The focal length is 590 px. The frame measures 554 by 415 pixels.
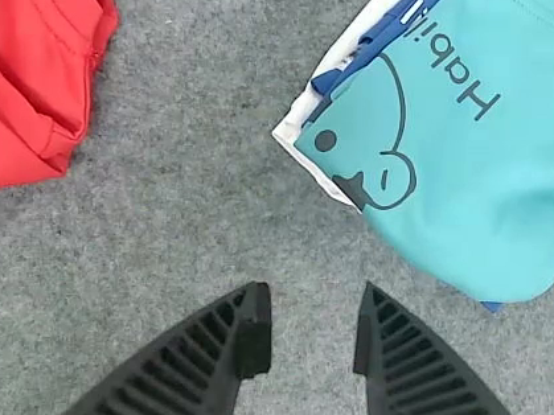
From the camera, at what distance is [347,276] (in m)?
0.32

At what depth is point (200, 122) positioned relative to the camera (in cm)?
30.9

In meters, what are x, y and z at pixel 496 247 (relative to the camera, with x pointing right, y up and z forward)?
(0.106, -0.020, 0.283)

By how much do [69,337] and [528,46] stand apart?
0.27 m

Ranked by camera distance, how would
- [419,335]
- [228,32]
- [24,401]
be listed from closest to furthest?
1. [419,335]
2. [24,401]
3. [228,32]

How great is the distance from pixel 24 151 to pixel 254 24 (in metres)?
0.14

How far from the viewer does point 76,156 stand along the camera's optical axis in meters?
0.29

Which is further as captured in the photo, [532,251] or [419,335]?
[532,251]

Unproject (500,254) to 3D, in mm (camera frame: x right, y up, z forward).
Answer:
(108, -23, 284)

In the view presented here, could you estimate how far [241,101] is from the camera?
0.32 m

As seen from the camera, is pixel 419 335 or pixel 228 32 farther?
pixel 228 32

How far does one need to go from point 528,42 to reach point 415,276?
139mm

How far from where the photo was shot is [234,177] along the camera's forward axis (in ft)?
1.02

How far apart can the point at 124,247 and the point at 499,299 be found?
18.5cm

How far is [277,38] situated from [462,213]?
0.447ft

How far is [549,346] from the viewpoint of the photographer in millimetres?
353

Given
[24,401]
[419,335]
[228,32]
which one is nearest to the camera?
[419,335]

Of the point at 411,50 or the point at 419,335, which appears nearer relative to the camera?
the point at 419,335

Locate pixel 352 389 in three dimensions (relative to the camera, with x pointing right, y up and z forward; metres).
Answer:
(0.040, -0.097, 0.318)

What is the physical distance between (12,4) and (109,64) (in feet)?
0.17

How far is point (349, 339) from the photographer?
32.1 centimetres

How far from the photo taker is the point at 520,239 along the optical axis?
287 millimetres

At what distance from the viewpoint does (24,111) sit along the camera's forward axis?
26.0cm
